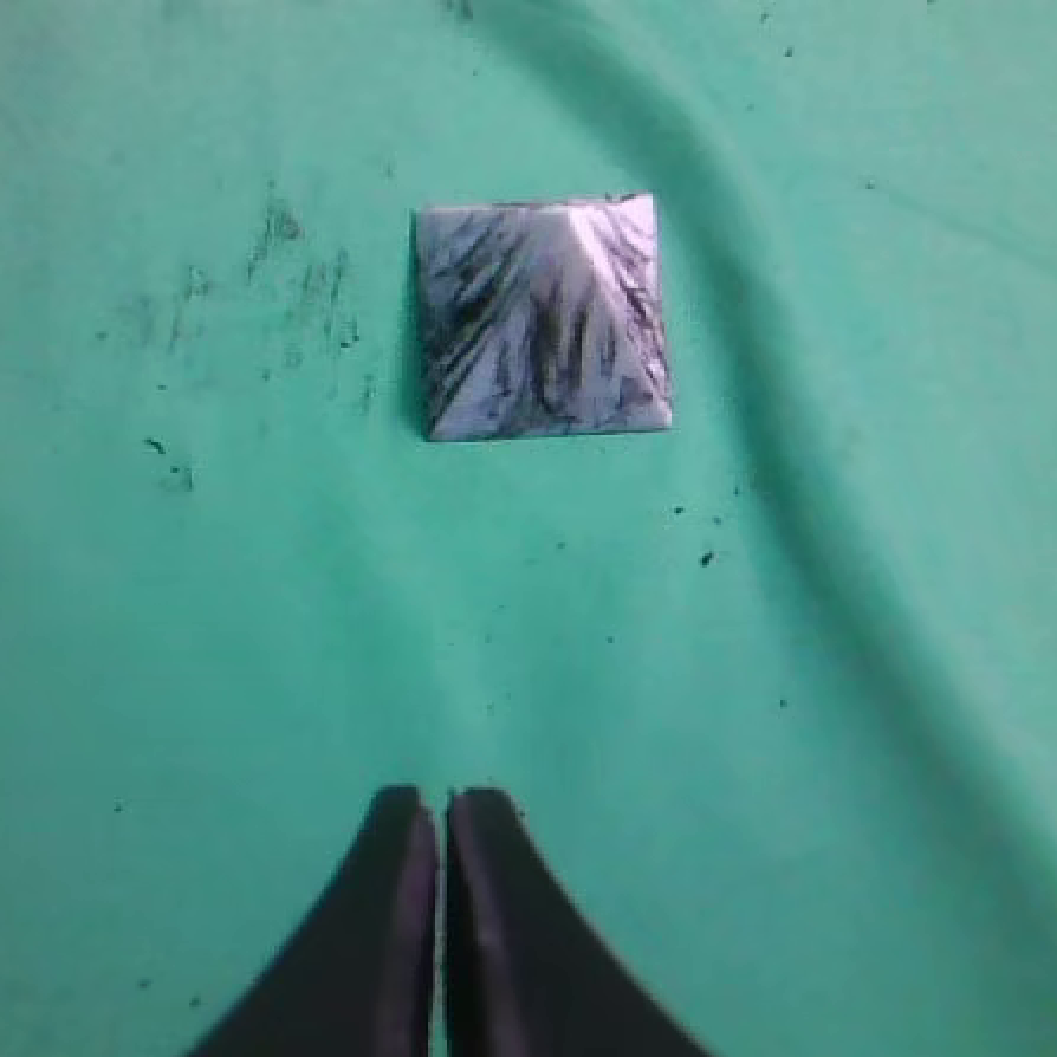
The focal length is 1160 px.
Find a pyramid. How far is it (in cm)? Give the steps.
Pixel: (542, 341)
Edges: (422, 327), (661, 311)
Size in pixels = √((661 − 422)² + (327 − 311)²) = 240 px
Real size ≈ 5.9 cm
Distance = focal length × real size / size in pixels = 1160 × 5.9 / 240 = 28.5 cm
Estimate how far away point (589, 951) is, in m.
0.085
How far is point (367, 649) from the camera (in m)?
0.272
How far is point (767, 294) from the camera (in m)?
0.294
